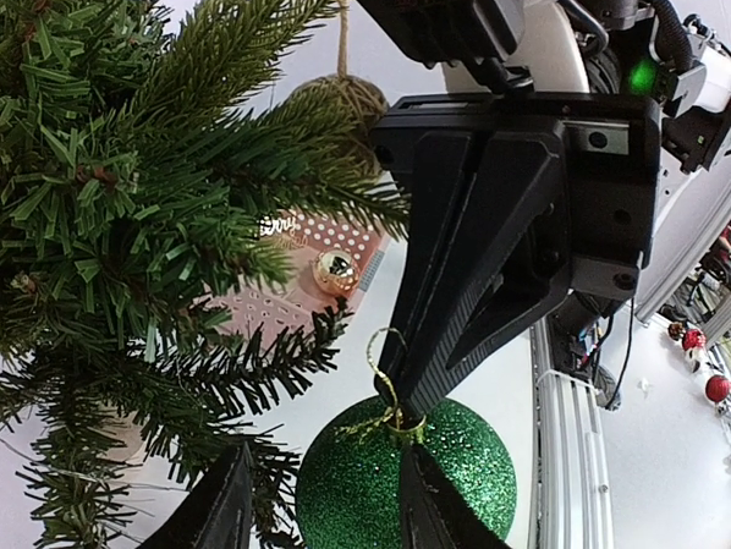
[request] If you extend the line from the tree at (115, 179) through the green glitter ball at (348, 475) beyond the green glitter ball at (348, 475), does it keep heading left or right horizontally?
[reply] right
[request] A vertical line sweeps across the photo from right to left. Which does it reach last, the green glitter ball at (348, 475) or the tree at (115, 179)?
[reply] the tree
